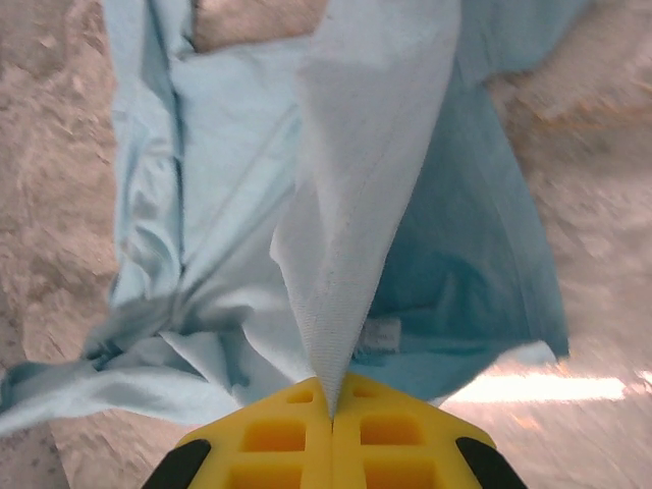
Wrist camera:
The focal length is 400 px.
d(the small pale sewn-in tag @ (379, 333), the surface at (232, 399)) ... 5.7 in
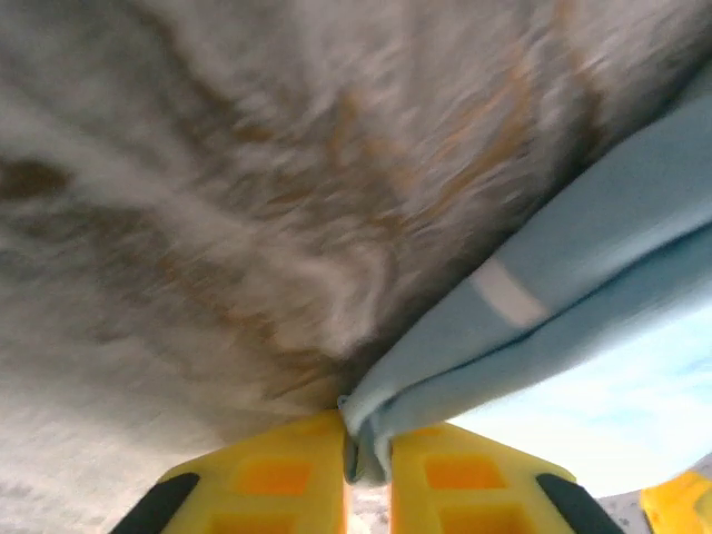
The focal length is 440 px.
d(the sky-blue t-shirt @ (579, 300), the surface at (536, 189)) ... 0.7 in
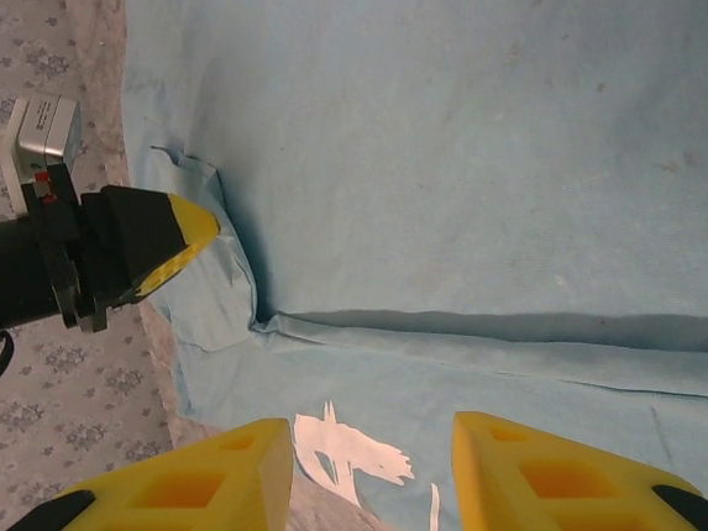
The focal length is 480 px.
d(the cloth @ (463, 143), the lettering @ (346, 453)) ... 8.2 in
